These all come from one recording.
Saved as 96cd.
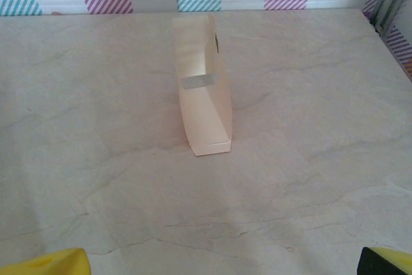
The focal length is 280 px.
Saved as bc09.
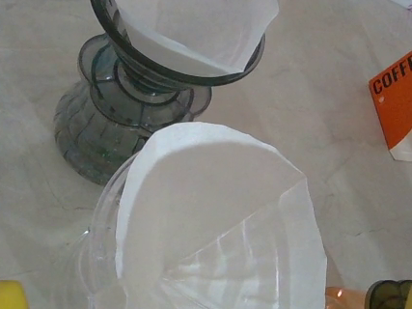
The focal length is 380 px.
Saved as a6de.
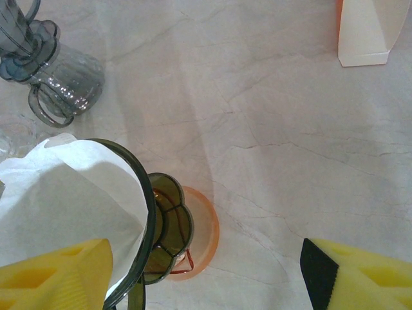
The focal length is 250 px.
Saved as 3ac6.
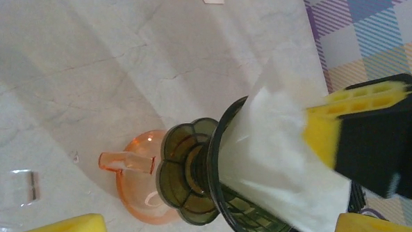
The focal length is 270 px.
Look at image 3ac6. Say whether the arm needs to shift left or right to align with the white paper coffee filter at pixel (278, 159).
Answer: right
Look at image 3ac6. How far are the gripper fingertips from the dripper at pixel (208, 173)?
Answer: 3.0 inches
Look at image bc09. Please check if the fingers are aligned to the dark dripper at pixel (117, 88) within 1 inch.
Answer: no
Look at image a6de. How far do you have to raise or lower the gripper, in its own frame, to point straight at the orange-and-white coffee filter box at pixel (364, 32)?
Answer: up 2.8 inches
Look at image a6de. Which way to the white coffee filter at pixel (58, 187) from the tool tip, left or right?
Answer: left
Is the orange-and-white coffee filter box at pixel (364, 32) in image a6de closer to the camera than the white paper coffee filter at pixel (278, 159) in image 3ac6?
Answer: no
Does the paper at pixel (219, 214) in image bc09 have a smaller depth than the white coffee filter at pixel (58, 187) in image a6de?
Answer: no
